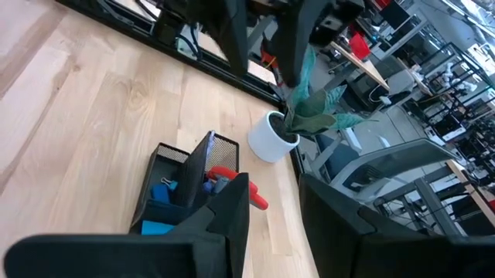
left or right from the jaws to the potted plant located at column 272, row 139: Right.
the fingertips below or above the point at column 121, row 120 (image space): Below.
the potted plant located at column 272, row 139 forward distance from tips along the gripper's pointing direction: 38.7 cm.
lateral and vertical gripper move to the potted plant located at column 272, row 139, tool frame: 3.9 cm to the right / 12.4 cm down.
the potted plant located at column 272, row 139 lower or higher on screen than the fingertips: Higher.
